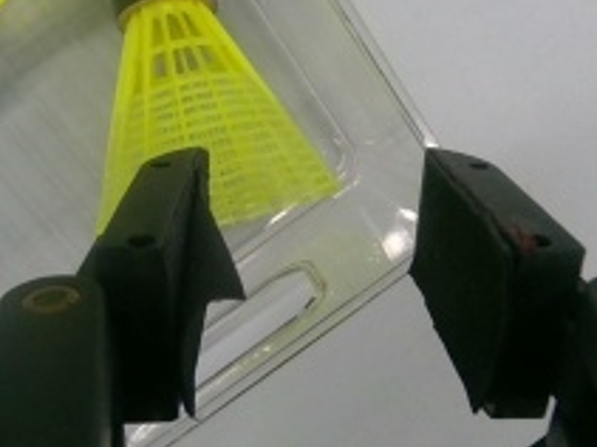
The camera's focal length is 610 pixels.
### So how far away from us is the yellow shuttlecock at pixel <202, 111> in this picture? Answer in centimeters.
~13.9 cm

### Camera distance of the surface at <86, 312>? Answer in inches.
~2.9 in

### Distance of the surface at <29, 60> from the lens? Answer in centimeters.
~17.2 cm

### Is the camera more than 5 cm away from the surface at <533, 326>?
yes

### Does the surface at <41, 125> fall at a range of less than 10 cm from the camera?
no

